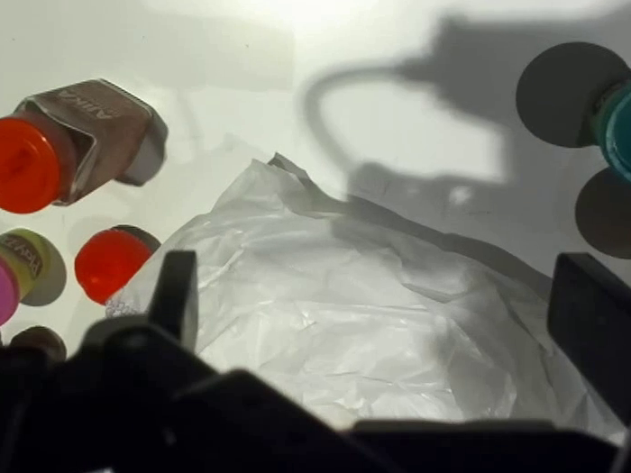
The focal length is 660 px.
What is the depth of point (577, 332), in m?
0.15
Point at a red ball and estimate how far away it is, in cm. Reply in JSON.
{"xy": [114, 253], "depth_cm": 37.4}
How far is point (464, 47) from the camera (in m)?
0.34
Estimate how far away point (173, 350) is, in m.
0.11
